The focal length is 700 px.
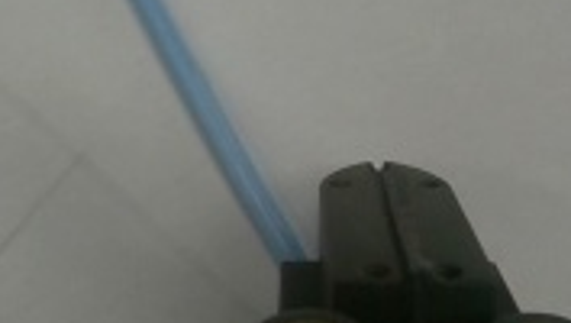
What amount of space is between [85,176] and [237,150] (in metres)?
0.026

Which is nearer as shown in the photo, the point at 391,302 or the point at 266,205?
the point at 391,302

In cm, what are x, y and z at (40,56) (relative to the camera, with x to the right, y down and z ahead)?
(-4.1, -1.8, 12.2)

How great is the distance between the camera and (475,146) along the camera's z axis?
0.369 feet

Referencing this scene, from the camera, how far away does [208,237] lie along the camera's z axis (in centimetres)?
11.4

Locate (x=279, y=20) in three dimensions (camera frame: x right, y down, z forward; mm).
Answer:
(-1, -23, 119)

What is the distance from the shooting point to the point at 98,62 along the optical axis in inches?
4.75

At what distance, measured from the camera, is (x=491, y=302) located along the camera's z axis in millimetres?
72

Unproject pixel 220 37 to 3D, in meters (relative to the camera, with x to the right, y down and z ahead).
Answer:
(-0.011, -0.021, 0.119)

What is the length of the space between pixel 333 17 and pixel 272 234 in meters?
0.037

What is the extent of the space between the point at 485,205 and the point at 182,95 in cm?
5.3

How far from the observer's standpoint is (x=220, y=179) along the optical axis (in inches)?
4.55

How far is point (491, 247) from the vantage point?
0.360 feet

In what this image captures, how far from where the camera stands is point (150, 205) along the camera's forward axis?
116 millimetres

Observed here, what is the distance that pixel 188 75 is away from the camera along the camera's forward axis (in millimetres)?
119

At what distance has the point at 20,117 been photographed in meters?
0.120

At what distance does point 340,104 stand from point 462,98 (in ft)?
0.066

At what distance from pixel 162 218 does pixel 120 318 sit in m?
0.017

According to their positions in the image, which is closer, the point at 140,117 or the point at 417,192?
the point at 417,192

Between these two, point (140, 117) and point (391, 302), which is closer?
point (391, 302)
